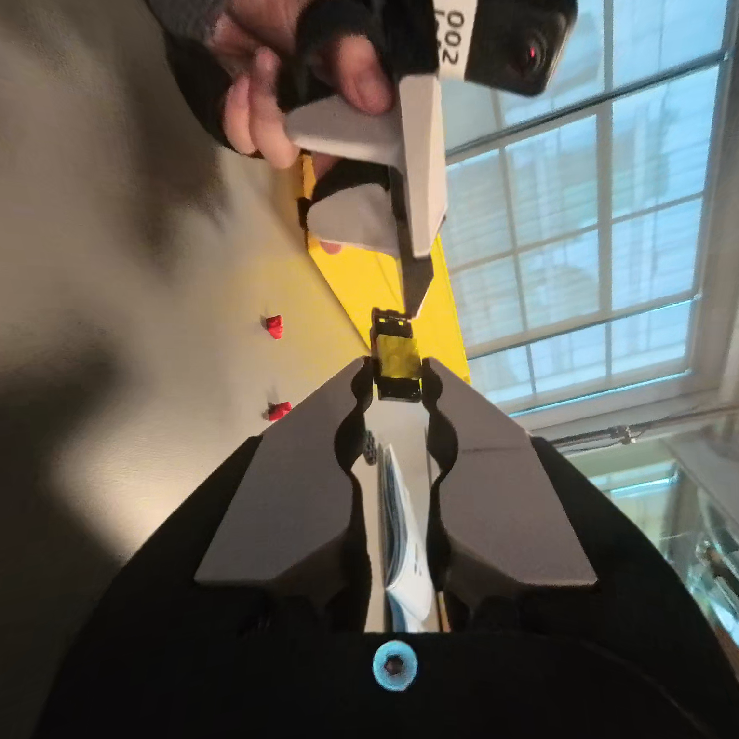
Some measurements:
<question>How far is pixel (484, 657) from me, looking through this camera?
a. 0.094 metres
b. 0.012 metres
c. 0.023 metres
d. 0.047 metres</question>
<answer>d</answer>
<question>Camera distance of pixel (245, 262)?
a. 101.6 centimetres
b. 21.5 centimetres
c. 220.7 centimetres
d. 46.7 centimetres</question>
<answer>b</answer>
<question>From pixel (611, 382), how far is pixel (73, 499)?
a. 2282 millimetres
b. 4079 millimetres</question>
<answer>b</answer>
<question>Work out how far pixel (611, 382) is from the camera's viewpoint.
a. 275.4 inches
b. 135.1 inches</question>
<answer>b</answer>
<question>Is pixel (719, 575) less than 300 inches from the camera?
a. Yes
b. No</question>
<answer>a</answer>
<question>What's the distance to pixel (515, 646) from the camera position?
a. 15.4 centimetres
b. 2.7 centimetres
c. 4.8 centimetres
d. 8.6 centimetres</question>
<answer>c</answer>
